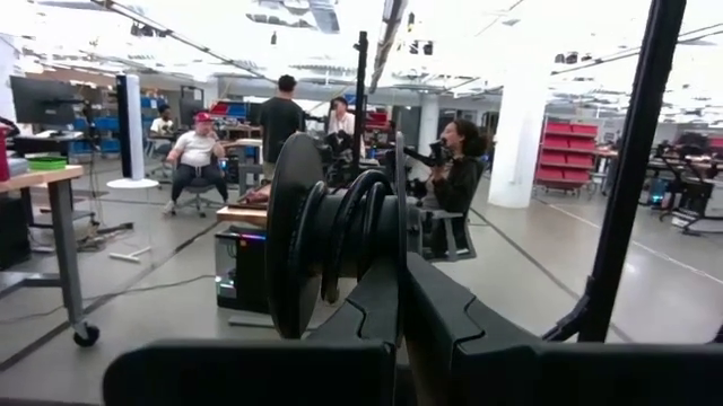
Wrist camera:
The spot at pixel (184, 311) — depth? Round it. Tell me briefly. The spot at pixel (184, 311) sits about 2.4 m away.
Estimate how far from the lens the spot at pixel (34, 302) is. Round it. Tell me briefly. That's 2.4 m.
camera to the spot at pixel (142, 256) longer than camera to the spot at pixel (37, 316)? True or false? true
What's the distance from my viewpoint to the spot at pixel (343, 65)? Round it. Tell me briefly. Around 5.5 m.
